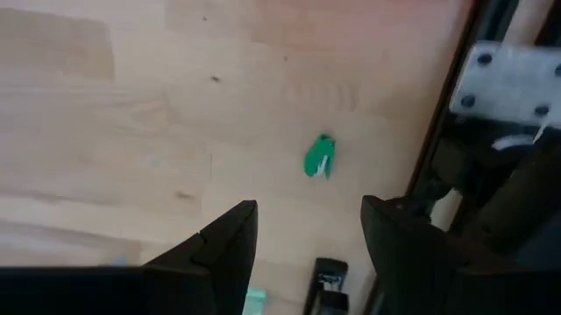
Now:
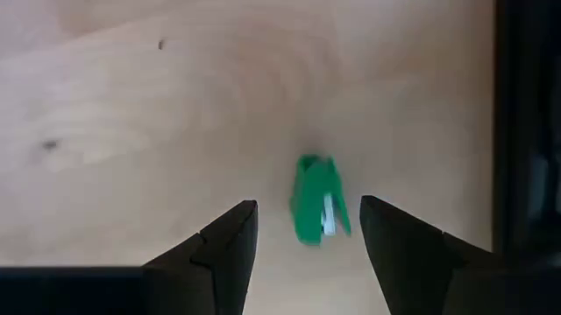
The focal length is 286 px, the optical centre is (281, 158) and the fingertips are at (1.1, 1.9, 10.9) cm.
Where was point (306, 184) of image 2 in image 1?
[318, 146]
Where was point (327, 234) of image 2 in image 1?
[318, 174]
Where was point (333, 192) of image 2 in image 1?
[329, 156]
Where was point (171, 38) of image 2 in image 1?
[291, 57]
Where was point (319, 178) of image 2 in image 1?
[325, 146]
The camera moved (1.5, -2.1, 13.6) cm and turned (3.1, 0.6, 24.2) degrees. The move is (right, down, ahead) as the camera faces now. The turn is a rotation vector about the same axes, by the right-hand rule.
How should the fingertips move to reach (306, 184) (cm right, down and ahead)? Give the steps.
Match in image 1: (318, 146)
Lens distortion: small
Without the rotation = (318, 146) rotated by (-3.1, -0.6, -24.2) degrees = (310, 148)
Disparity in y = 148 − 184 = -36 px
Pixels from centre = 148 − 158 = -10 px
Depth = (focal length × move down − pixels from centre × move ahead) / disparity = (286 × (-2.1) − (-10) × 13.6) / (-36) = (-600.6 − (-136)) / (-36) = -464.6 / (-36) = 12.9 cm
Right of the camera = (x − centre x) × depth / focal length = (306 − 281) × 12.9 / 286 = 1.1 cm
Down from the camera = (y − centre y) × depth / focal length = (184 − 158) × 12.9 / 286 = 1.2 cm
From the fingertips = (right, down, depth) − fingertips = (1.1, 1.2, 12.9) − (1.1, 1.9, 10.9) = (0.0, -0.7, 2.0) cm
Between the fingers? no
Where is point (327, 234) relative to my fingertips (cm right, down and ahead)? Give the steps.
Match in image 1: (318, 174)
Lens distortion: small
Without the rotation = (318, 174) rotated by (-3.1, -0.6, -24.2) degrees = (322, 173)
Disparity in y = 173 − 234 = -61 px
Pixels from centre = 173 − 158 = 15 px
Depth = (focal length × move down − pixels from centre × move ahead) / disparity = (286 × (-2.1) − 15 × 13.6) / (-61) = (-600.6 − 204) / (-61) = -804.6 / (-61) = 13.2 cm
Right of the camera = (x − centre x) × depth / focal length = (327 − 281) × 13.2 / 286 = 2.1 cm
Down from the camera = (y − centre y) × depth / focal length = (234 − 158) × 13.2 / 286 = 3.5 cm
From the fingertips = (right, down, depth) − fingertips = (2.1, 3.5, 13.2) − (1.1, 1.9, 10.9) = (1.0, 1.6, 2.3) cm
Between the fingers? no
